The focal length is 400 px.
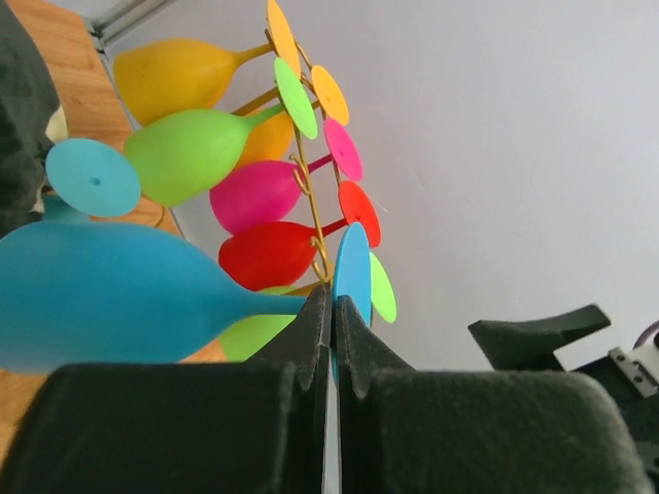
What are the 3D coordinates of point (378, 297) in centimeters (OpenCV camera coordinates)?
(3.9, 4.3, 36.9)

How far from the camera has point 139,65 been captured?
1.254ft

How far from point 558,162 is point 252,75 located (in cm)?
50.1

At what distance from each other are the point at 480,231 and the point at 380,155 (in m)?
0.200

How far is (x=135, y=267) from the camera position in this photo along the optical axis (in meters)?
0.171

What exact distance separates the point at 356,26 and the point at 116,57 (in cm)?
36.5

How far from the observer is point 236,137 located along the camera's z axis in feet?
1.225

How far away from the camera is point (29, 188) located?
28.5 centimetres

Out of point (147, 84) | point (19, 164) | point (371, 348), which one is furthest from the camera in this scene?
point (147, 84)

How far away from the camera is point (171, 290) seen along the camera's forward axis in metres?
0.171

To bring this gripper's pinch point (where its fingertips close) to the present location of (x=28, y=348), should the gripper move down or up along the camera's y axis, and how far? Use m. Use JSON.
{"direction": "down", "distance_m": 0.023}

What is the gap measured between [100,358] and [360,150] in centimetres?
54.9

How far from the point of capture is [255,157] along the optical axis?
0.478 meters

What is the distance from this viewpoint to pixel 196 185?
385mm

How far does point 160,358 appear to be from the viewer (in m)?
0.174

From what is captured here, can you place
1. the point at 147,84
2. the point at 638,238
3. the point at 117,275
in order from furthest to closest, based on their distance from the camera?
the point at 638,238 → the point at 147,84 → the point at 117,275

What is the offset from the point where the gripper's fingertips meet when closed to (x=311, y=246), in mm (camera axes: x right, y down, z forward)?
(-25, -23, 279)

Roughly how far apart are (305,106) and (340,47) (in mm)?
320

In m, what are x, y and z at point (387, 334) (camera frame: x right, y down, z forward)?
(0.092, 0.150, 0.718)

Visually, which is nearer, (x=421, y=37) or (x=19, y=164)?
(x=19, y=164)

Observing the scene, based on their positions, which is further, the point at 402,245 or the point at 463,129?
the point at 402,245

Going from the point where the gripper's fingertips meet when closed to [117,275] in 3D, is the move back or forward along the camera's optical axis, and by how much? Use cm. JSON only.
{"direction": "forward", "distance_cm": 2.0}

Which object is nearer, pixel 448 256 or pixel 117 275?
pixel 117 275

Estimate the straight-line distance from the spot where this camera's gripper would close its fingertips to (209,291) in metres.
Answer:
0.061

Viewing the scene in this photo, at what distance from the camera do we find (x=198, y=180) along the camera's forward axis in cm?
38.1

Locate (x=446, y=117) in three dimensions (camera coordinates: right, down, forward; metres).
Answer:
(0.169, -0.203, 0.613)
